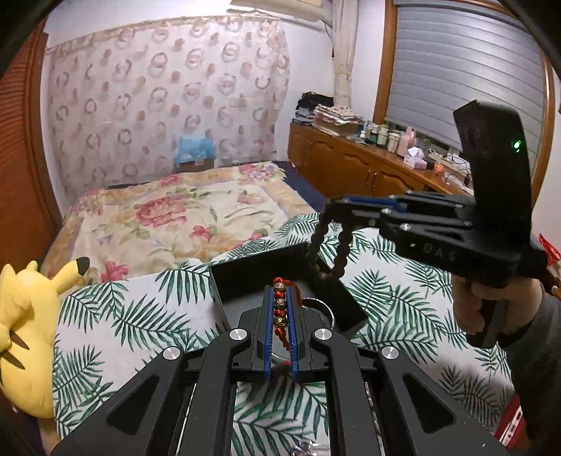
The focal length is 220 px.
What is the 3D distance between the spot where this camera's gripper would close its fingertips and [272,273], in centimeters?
14.3

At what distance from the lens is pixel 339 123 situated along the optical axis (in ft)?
4.812

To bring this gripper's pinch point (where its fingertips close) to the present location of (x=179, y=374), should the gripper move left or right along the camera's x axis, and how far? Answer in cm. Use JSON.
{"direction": "left", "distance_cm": 3.5}

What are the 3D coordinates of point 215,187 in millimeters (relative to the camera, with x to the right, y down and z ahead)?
(-358, -288, 1140)

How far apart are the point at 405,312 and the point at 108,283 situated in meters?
0.440

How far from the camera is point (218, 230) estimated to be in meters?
0.835

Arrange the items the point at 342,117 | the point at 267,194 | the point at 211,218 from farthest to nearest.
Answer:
the point at 342,117 → the point at 267,194 → the point at 211,218

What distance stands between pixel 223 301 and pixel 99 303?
18.8cm

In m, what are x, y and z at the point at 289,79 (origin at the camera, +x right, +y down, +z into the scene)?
(0.095, -1.574, 1.710)

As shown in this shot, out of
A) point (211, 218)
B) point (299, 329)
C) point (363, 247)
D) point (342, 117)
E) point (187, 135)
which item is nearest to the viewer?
point (299, 329)

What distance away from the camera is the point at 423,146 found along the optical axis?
120.8cm

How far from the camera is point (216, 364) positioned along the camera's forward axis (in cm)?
6.3

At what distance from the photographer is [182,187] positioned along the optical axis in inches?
43.75

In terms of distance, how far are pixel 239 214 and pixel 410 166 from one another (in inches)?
42.39

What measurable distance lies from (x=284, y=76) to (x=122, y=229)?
191.0 centimetres

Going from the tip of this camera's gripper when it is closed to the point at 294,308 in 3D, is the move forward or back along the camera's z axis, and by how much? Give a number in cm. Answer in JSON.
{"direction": "back", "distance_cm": 3.2}

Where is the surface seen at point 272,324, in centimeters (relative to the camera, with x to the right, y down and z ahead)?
(-0.3, 3.8, 9.0)

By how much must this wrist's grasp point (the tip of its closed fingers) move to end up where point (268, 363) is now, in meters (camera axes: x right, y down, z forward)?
(-0.004, 0.011, -0.061)

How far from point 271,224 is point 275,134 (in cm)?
152.1

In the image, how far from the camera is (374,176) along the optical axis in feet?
4.374

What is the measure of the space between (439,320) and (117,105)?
219.6 centimetres

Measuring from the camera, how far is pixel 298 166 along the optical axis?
2109 millimetres

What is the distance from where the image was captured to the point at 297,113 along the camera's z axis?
1.954 metres

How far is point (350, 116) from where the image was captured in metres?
1.478

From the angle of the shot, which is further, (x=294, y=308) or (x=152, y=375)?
(x=294, y=308)

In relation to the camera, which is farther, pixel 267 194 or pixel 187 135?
pixel 187 135

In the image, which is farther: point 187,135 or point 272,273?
point 187,135
